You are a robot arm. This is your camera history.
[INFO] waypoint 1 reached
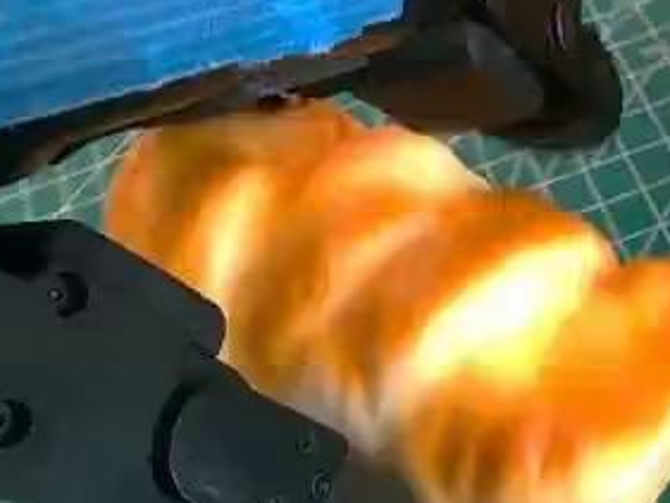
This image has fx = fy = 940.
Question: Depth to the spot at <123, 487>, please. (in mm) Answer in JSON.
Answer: {"value_mm": 90}

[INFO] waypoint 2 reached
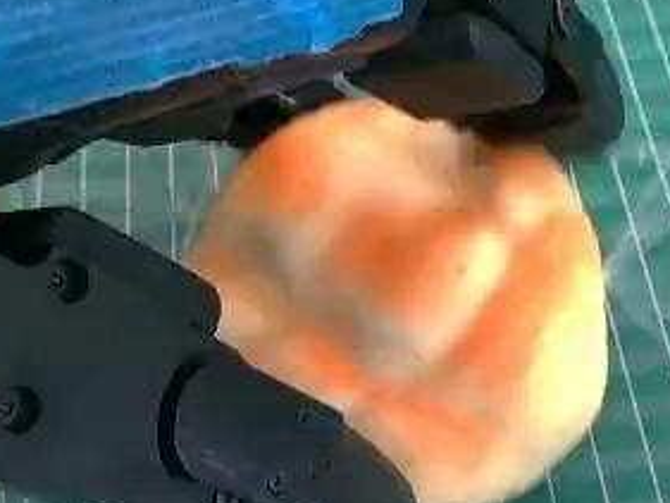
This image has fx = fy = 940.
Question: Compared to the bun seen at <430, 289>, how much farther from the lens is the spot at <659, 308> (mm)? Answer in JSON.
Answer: {"value_mm": 39}

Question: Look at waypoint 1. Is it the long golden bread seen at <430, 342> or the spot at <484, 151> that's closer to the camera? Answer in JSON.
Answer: {"value": "long golden bread seen at <430, 342>"}

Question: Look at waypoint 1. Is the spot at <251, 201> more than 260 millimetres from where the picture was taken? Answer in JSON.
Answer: {"value": false}

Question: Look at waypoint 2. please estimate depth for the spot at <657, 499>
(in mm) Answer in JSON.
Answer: {"value_mm": 164}

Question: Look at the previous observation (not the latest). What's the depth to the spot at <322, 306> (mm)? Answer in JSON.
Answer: {"value_mm": 134}

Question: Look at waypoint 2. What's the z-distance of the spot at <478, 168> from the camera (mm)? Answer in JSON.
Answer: {"value_mm": 152}

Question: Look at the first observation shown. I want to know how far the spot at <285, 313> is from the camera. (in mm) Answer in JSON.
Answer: {"value_mm": 137}

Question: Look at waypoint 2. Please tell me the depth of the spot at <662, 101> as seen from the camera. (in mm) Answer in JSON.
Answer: {"value_mm": 208}

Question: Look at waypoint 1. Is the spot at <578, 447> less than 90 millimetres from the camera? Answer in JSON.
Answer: {"value": false}

